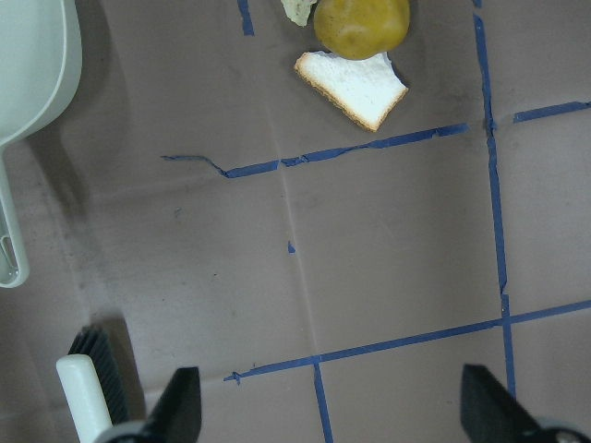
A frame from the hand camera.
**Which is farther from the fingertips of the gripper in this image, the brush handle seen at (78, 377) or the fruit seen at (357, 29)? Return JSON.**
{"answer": "brush handle"}

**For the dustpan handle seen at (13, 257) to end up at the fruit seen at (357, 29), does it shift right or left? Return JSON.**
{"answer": "right"}

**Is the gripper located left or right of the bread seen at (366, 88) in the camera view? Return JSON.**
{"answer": "left"}

